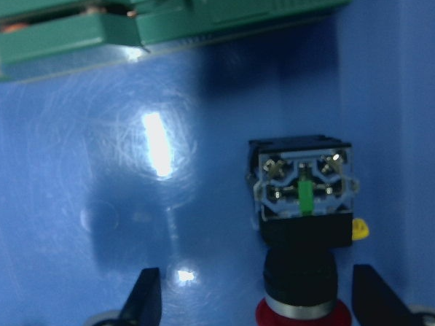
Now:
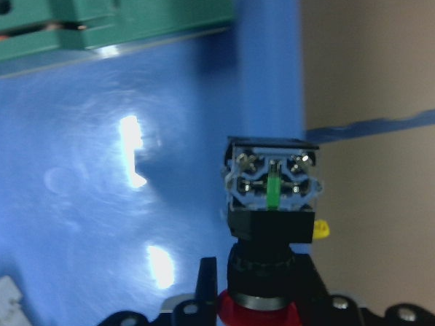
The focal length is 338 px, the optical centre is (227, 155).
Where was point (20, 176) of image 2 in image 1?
[47, 211]
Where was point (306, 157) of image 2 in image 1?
moved
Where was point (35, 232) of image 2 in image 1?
[65, 280]
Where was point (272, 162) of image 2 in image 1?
moved
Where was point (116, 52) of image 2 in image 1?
[177, 49]
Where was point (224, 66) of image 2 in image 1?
[321, 68]
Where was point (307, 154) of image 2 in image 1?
moved
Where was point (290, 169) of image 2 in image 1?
moved
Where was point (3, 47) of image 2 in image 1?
[21, 42]
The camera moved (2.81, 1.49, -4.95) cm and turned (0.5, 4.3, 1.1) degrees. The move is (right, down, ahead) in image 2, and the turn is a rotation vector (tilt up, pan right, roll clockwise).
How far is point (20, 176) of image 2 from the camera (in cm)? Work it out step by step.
Match in image 1: (47, 211)
Lens distortion: small
Corrected for the turn = (47, 211) rotated by (-0.5, -4.3, -1.1) degrees = (14, 220)
Disparity in y = 220 - 176 = 44 px
Pixels from centre = 220 - 155 = 65 px
Depth = (focal length * move down - pixels from centre * move ahead) / disparity = (338 * 1.49 - 65 * (-4.95)) / 44 = (503.62 - (-321.75)) / 44 = 825.37 / 44 = 18.8 cm
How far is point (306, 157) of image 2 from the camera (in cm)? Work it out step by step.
Match in image 1: it moved, so can't triangulate
Estimated depth ≈ 12.2 cm
